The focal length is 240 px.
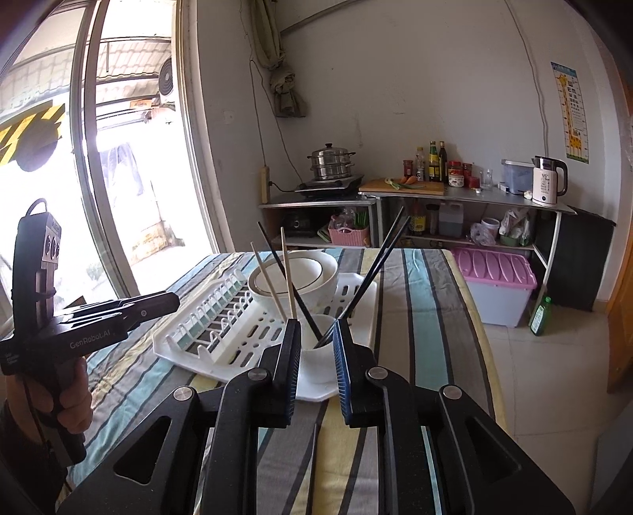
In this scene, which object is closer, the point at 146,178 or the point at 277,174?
the point at 277,174

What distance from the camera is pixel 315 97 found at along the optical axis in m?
1.44

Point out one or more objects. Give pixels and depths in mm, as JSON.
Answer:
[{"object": "white dish rack", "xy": [222, 349], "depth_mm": 351}, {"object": "pink-lidded bin", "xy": [498, 285], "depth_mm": 975}, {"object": "striped tablecloth", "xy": [427, 317], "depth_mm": 364}]

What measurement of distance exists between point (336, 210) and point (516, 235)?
1164mm

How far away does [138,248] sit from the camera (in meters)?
3.00

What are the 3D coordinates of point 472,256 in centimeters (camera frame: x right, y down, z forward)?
(93.8, -5.8, 123.4)

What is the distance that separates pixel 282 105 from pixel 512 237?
1.75 m

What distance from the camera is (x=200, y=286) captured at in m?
0.58

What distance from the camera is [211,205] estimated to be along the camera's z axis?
1.28 m

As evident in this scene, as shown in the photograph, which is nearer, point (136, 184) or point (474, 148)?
point (474, 148)

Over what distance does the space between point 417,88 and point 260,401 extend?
1.70m

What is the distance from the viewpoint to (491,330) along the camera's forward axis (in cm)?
108.1

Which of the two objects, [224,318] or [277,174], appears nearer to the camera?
[224,318]

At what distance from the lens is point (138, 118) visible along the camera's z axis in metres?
2.10

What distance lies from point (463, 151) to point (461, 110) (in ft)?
0.89

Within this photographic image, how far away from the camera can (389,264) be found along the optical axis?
1.768 ft

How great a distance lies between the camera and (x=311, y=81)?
4.527 ft

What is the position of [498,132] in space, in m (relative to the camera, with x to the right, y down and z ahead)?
(1.116, -0.812, 0.993)
